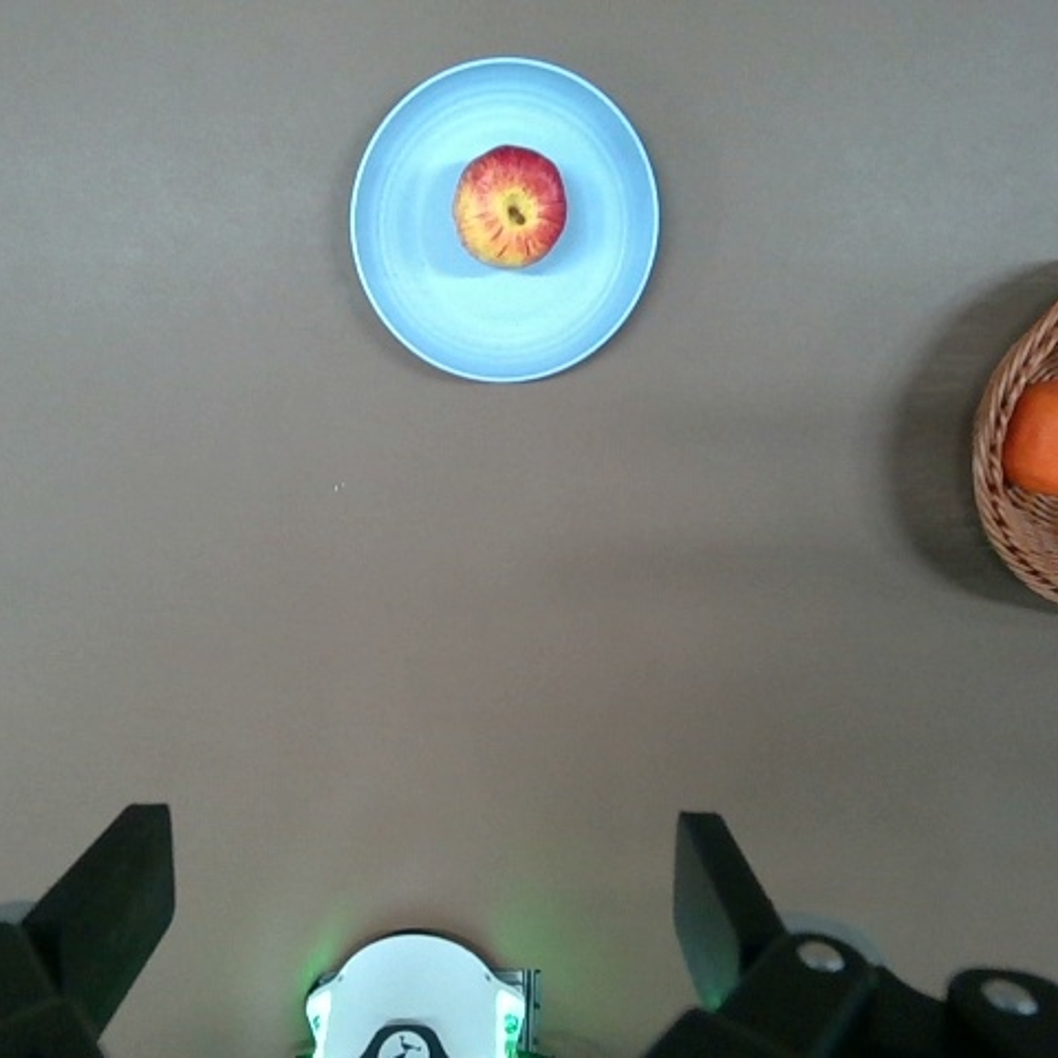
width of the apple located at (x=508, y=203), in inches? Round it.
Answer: 3in or so.
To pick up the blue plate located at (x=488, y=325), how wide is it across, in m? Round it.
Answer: Roughly 0.20m.
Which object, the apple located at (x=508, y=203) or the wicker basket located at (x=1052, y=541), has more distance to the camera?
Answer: The wicker basket, it's more distant.
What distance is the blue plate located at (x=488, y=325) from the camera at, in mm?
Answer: About 579mm from the camera.
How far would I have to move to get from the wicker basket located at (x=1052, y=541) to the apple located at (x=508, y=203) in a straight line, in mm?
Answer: My estimate is 450mm.
